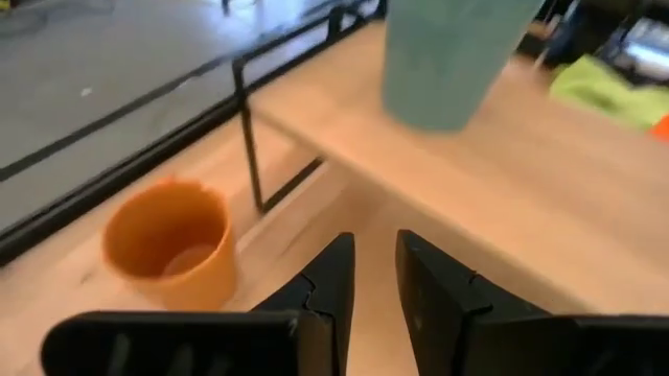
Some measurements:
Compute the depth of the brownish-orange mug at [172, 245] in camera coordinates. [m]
0.306 meters.
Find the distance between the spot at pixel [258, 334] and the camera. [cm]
3.5 centimeters.
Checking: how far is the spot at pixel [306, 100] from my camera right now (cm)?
26.6 centimeters.
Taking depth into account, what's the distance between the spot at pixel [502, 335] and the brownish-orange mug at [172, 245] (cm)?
31.5 centimeters.
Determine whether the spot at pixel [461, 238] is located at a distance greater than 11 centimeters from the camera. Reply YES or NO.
YES.
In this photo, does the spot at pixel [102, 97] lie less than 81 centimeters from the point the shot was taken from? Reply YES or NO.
NO.
